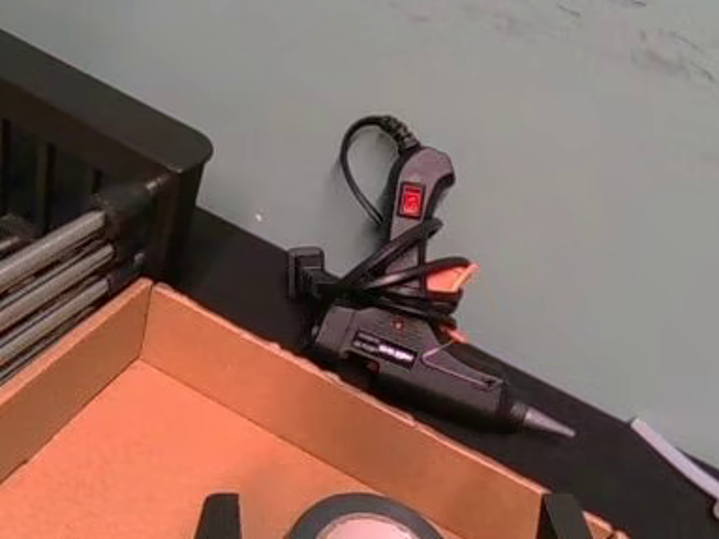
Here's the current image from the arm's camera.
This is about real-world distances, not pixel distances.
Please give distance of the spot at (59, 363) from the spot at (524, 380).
22.3 centimeters.

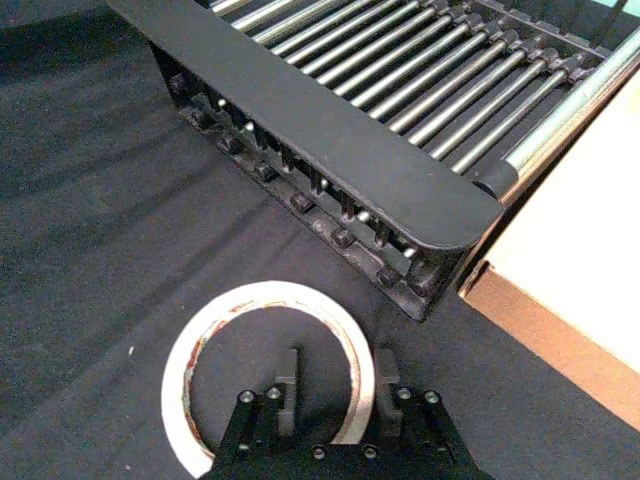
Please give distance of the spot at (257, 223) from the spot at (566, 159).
16.4 centimeters.

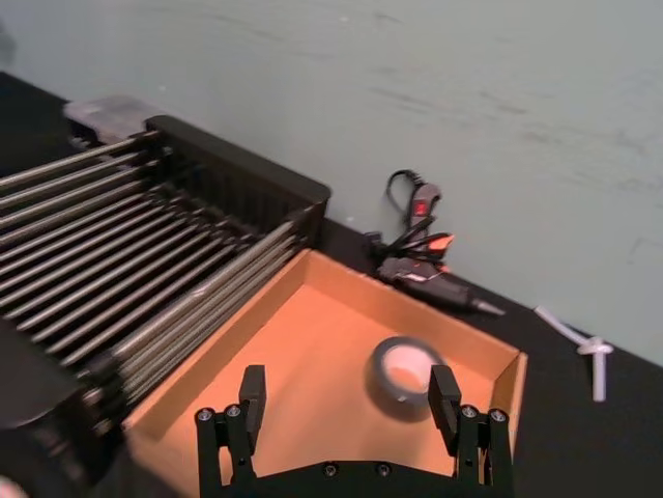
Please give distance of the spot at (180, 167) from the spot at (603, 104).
38.2 centimeters.

